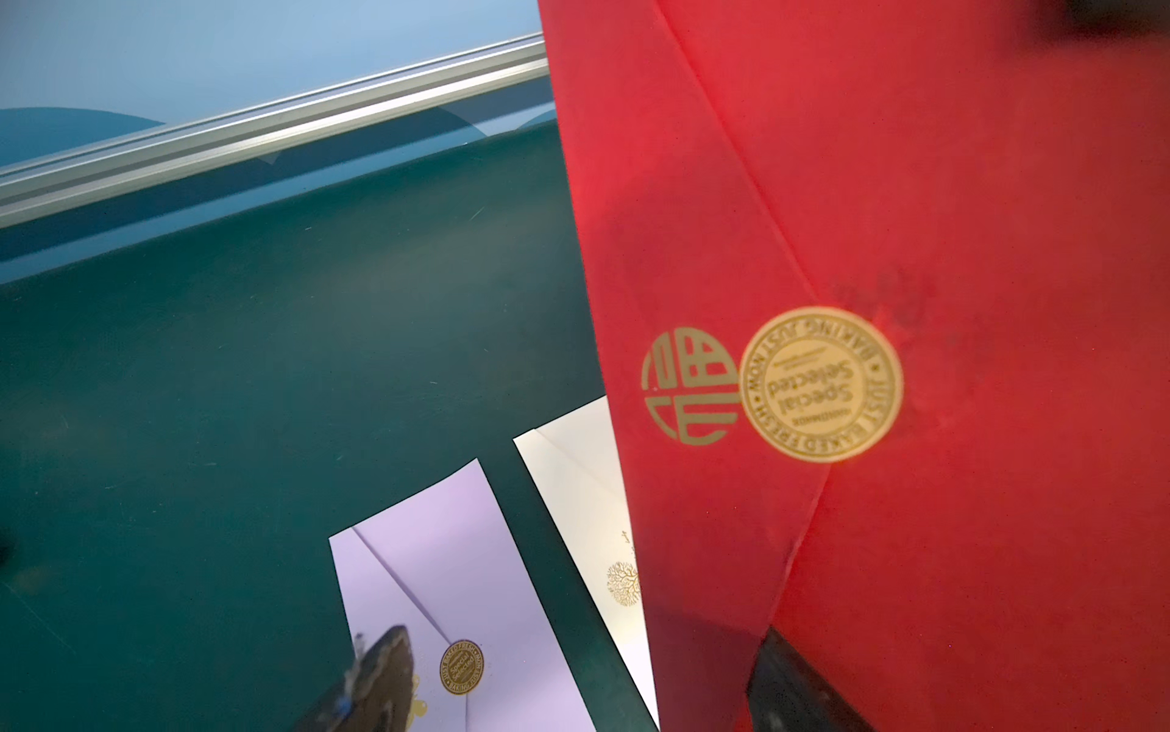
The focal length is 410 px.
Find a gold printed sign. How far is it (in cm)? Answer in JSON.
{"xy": [688, 364], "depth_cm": 7.8}
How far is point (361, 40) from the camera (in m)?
0.398
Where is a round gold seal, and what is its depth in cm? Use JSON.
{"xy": [460, 667], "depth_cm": 23.5}
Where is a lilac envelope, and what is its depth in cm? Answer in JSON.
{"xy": [432, 573], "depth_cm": 25.9}
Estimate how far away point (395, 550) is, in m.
0.267
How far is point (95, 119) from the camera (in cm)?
36.0
